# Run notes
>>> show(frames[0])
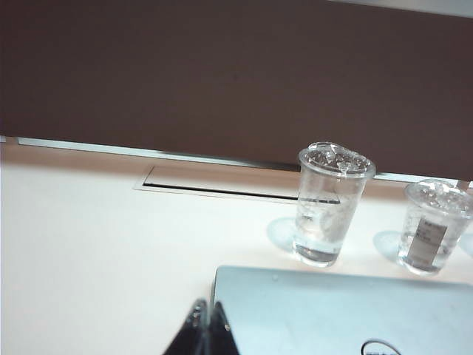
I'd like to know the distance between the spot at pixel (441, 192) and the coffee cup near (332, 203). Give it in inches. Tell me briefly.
roughly 6.5 inches
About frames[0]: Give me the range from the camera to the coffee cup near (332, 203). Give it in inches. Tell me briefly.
Estimated at 16.3 inches.
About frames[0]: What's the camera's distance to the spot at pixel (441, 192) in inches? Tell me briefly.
It's about 18.0 inches away.
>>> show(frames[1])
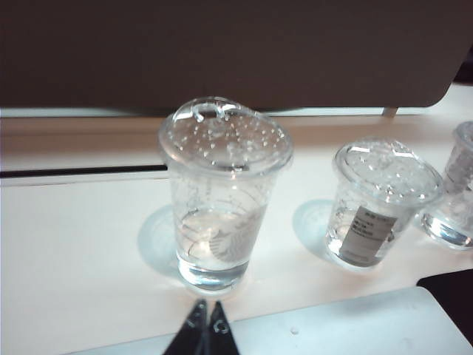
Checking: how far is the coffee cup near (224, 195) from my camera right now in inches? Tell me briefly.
Estimated at 8.7 inches.
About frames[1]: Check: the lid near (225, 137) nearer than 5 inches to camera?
nope
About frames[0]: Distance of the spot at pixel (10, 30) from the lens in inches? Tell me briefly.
24.4 inches or so.
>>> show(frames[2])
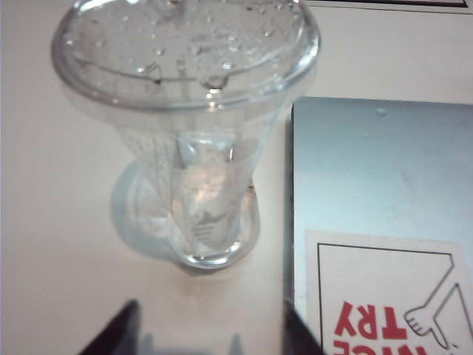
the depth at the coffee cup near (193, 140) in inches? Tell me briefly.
Estimated at 4.3 inches.
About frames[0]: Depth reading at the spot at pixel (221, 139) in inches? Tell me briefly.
It's about 28.5 inches away.
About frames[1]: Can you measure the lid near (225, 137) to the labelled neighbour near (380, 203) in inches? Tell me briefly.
About 5.6 inches.
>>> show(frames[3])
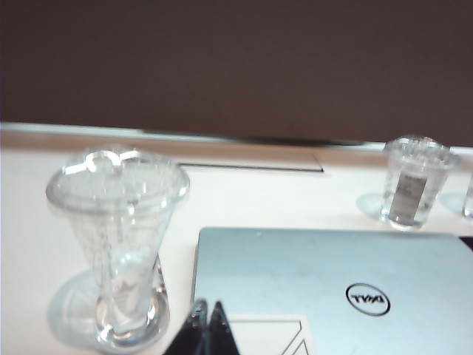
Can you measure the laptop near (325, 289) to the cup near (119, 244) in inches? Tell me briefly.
I'd say 8.0 inches.
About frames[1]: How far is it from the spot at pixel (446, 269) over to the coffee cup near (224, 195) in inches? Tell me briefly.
Straight line: 11.1 inches.
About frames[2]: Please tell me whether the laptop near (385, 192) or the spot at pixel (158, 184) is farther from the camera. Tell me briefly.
The laptop near (385, 192), I'd say.
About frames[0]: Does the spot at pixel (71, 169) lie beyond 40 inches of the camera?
nope
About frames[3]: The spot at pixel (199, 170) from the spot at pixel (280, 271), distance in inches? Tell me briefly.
It comes to 12.2 inches.
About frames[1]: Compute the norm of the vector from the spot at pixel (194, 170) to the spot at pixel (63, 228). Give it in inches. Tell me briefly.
Roughly 8.2 inches in a straight line.
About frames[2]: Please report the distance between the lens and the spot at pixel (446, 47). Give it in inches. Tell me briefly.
Roughly 14.8 inches.
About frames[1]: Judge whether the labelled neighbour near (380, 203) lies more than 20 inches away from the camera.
nope
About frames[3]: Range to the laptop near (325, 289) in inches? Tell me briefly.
Depth: 12.8 inches.
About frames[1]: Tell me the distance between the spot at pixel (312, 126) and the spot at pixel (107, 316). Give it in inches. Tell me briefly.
They're about 17.2 inches apart.
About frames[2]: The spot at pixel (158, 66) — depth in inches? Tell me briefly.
4.0 inches or so.
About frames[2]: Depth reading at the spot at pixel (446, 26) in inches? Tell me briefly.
I'd say 16.0 inches.
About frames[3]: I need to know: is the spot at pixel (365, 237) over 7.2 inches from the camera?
yep
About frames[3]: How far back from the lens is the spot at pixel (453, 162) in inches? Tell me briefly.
That's 17.0 inches.
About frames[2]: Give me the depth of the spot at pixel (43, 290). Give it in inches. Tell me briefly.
Close to 8.1 inches.
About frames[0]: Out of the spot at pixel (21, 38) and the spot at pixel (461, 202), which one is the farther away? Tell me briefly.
The spot at pixel (21, 38), by depth.
